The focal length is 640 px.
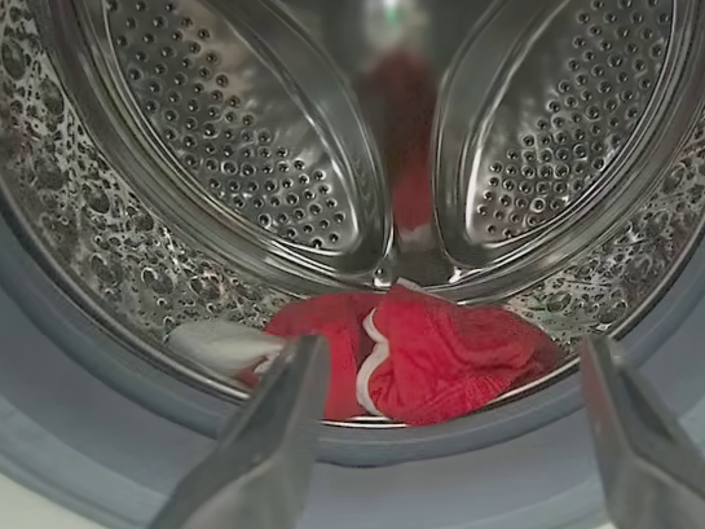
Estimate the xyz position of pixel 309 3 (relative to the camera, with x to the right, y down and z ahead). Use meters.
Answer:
(-0.029, -0.180, 0.447)

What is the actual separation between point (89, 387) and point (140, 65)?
0.277 m

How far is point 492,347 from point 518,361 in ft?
0.047

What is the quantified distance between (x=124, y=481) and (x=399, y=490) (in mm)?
104

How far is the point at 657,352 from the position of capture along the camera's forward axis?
232mm

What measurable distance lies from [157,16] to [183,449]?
314mm

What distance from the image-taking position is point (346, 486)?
10.75 inches

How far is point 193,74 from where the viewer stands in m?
0.478

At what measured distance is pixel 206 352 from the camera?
12.62 inches

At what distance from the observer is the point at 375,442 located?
292mm

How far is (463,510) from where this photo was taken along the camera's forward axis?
0.250 meters

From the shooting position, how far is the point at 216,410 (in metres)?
0.301

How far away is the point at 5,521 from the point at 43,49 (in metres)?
0.279

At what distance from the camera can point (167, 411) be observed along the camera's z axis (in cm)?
28.7

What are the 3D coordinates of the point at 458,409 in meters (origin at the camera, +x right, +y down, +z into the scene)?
(0.050, 0.068, 0.297)

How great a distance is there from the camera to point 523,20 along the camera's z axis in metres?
0.430

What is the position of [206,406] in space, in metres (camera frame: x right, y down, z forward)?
(-0.063, 0.063, 0.300)
